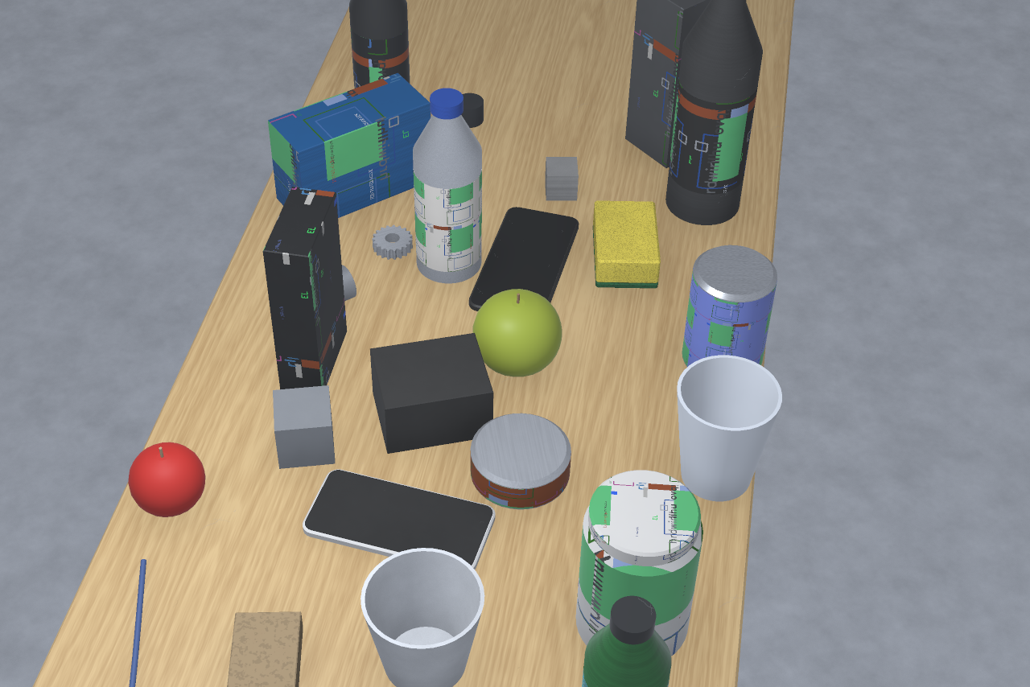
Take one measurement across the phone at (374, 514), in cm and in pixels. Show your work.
Actual size ~ 14.9 cm
Edge pixels: (314, 500), (485, 542)
Size in pixels = sqrt((485 - 314)**2 + (542 - 500)**2) = 176 px
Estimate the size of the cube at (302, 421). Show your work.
Actual size ~ 6.7 cm
Edge pixels: (299, 387), (306, 466)
Size in pixels = sqrt((306 - 299)**2 + (466 - 387)**2) = 79 px
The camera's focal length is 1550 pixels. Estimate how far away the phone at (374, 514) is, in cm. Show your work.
Distance from the camera = focal length * actual size / size in pixels = 1550 * 14.9 / 176 = 131.2 cm
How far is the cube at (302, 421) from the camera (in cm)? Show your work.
Distance from the camera = focal length * actual size / size in pixels = 1550 * 6.7 / 79 = 131.5 cm
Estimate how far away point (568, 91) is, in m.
1.73
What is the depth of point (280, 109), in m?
2.92
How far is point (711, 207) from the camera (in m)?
1.55
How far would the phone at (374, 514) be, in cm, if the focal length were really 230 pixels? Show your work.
Distance from the camera = focal length * actual size / size in pixels = 230 * 14.9 / 176 = 19.5 cm
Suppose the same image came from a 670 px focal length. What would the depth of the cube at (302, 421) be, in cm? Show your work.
Distance from the camera = focal length * actual size / size in pixels = 670 * 6.7 / 79 = 56.8 cm
